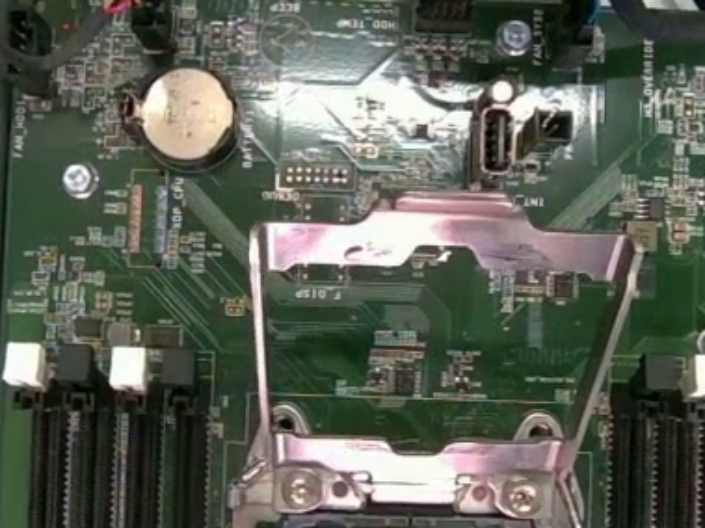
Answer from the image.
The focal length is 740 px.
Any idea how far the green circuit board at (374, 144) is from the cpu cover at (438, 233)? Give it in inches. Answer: 1.0
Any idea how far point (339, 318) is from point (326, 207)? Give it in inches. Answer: 1.0
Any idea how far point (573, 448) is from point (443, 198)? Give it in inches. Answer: 2.4
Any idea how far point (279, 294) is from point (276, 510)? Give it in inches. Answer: 1.8
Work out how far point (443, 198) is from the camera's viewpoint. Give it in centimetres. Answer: 15.9
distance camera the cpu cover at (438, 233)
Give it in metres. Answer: 0.161
